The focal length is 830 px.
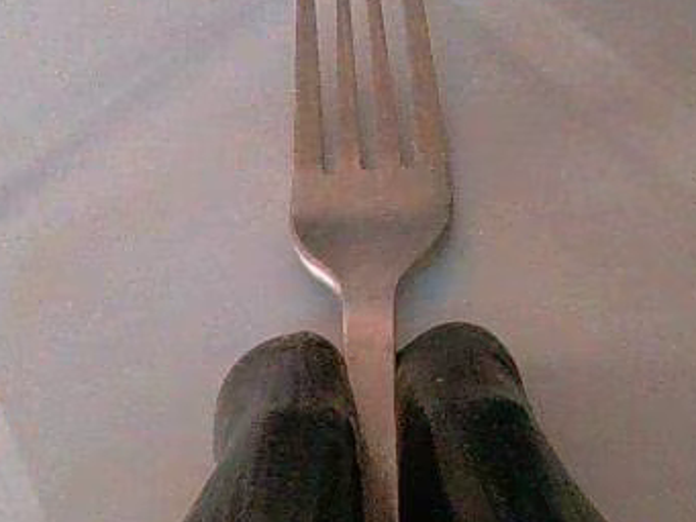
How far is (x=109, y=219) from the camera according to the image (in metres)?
0.127

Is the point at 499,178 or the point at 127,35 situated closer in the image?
the point at 499,178

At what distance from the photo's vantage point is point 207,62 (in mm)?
144

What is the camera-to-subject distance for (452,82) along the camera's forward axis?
0.130m

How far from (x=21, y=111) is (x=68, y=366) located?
58mm

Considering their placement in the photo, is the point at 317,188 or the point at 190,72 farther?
the point at 190,72

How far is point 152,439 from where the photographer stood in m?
0.104

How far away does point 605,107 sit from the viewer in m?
0.124

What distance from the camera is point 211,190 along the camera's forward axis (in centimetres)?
12.6

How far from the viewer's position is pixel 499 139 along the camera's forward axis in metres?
0.123

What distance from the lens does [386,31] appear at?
0.454 ft

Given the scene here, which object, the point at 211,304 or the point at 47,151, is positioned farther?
the point at 47,151

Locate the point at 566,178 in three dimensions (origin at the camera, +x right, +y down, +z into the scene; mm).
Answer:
(30, -11, 118)

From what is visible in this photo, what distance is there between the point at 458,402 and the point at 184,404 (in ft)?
0.140

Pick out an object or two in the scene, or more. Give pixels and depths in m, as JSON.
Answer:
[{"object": "fork", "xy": [366, 149], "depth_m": 0.125}]

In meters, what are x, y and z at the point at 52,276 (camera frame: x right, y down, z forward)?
(-0.044, 0.002, 0.122)

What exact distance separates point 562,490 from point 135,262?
76mm

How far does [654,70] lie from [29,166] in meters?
0.100
